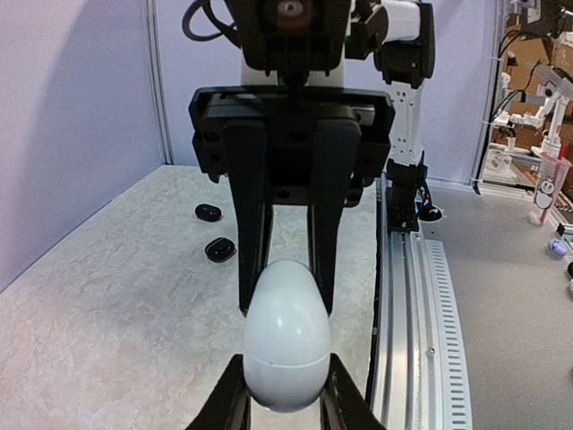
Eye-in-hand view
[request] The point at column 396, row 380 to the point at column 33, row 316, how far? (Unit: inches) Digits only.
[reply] 23.4
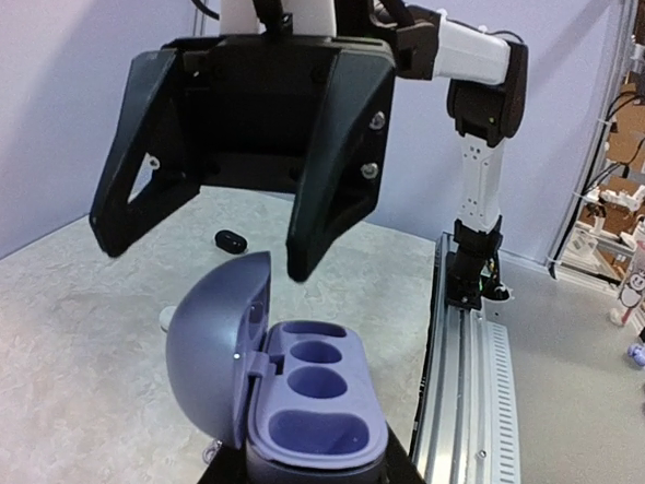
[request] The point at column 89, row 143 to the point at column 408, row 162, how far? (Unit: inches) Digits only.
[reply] 28.0
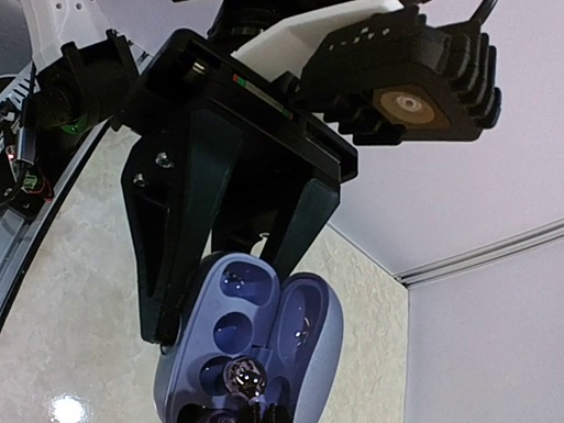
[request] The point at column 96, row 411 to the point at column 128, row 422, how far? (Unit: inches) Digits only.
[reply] 1.4
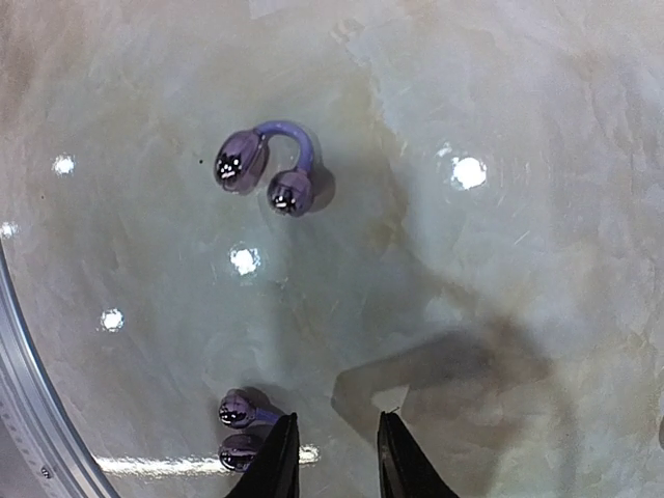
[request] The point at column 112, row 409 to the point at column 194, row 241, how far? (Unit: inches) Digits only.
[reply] 4.1
